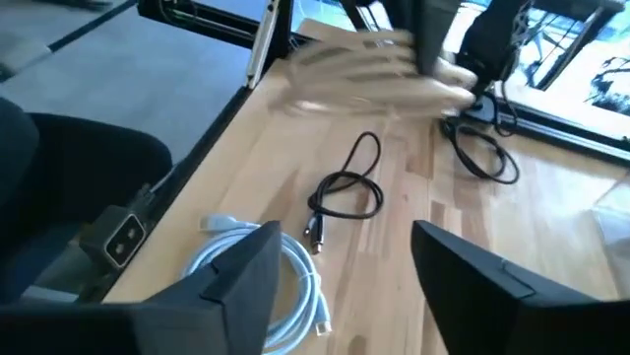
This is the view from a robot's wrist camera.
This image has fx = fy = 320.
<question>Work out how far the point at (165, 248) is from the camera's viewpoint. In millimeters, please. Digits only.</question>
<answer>346</answer>
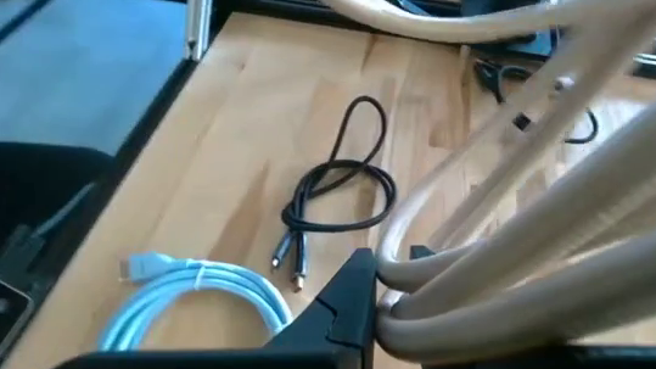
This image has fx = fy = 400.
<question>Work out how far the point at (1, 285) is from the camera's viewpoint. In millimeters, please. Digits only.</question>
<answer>268</answer>
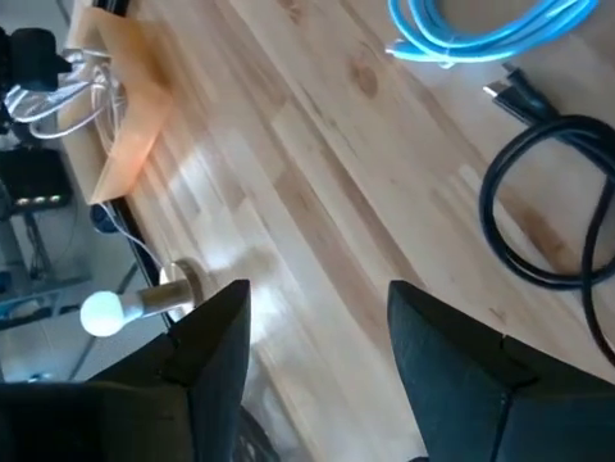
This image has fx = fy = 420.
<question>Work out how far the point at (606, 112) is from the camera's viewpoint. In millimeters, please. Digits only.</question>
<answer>252</answer>
